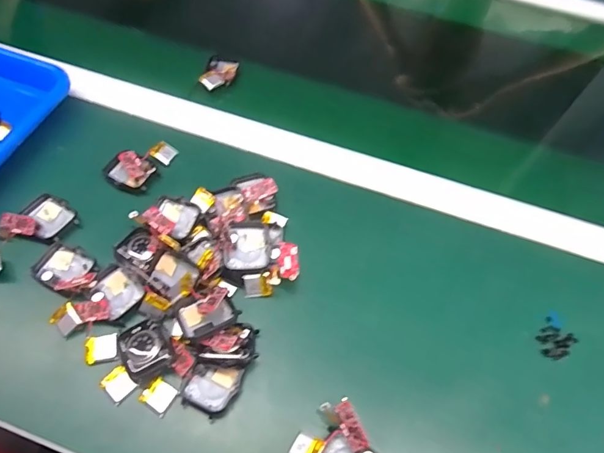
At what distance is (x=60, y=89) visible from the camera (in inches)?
16.25

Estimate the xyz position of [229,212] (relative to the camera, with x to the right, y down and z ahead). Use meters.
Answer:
(-0.064, -0.013, 0.373)

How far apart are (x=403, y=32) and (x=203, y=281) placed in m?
0.993

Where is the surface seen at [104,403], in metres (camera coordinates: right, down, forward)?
(-0.141, 0.126, 0.292)

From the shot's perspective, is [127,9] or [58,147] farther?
[127,9]

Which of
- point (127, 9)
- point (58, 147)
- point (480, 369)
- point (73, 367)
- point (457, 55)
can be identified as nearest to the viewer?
point (73, 367)

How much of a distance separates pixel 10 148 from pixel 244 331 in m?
0.275

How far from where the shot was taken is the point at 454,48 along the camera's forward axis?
1.083 metres

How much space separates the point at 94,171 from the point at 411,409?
665 mm

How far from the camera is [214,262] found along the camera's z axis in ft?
1.121

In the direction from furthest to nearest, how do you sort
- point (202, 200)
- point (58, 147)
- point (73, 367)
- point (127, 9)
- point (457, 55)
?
point (127, 9) → point (457, 55) → point (58, 147) → point (202, 200) → point (73, 367)

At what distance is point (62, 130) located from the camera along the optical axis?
1.386 ft

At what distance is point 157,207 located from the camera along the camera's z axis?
0.362 metres

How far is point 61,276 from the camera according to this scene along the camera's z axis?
1.095 feet

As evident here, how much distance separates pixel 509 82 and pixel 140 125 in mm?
916

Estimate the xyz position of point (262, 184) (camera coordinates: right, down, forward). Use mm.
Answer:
(-37, -39, 388)

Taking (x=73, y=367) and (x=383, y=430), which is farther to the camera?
(x=383, y=430)

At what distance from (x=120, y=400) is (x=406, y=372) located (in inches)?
23.97

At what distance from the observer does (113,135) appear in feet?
1.398

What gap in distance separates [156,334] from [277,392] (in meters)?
0.101

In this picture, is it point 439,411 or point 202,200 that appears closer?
point 202,200

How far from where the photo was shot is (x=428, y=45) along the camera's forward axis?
3.578 feet

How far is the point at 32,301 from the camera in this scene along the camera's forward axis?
0.321 meters
